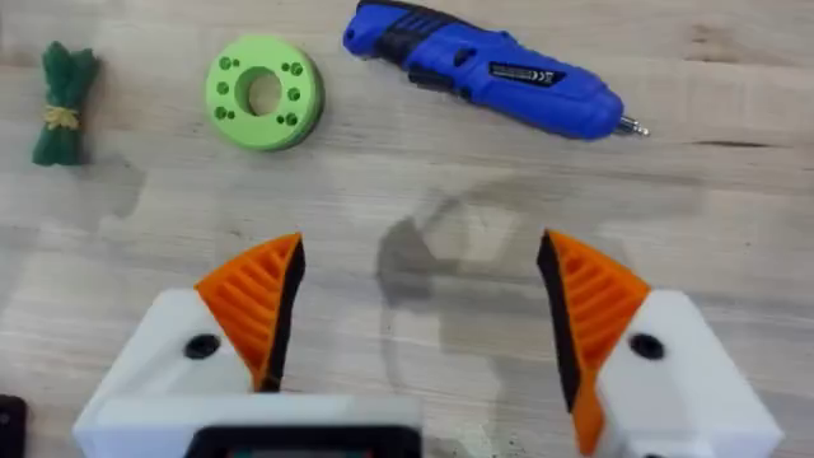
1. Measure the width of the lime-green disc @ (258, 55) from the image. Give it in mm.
91 mm
